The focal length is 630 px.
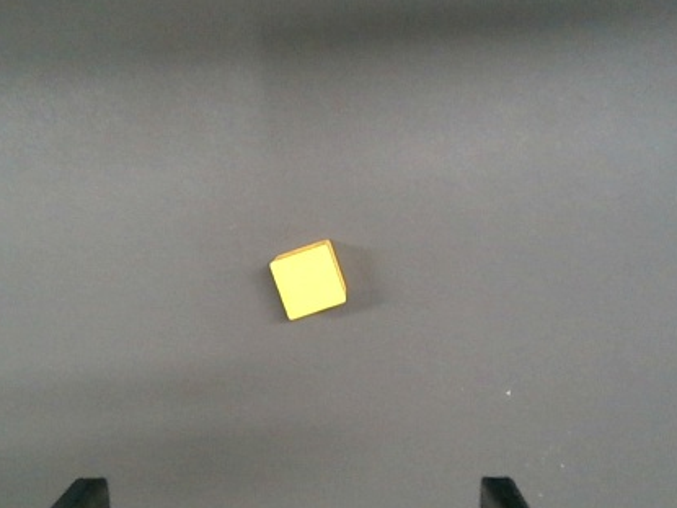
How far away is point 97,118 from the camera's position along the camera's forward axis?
21.66 inches

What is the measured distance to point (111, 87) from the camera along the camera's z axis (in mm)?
548

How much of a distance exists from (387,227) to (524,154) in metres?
0.133

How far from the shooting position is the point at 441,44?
1.783 feet

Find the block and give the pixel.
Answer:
(307,280)

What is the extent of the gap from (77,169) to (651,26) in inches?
20.01

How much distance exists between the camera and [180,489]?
581mm

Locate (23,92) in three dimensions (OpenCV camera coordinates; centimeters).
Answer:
(-27.6, -14.1, 54.8)

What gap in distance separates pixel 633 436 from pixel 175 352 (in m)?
0.425

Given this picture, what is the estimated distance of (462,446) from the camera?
57.5 cm

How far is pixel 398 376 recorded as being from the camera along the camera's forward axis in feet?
1.867

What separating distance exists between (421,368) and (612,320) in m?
0.174

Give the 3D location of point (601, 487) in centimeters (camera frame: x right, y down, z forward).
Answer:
(24.2, 21.6, 57.8)

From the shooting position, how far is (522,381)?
1.866 feet

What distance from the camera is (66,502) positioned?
0.132 metres
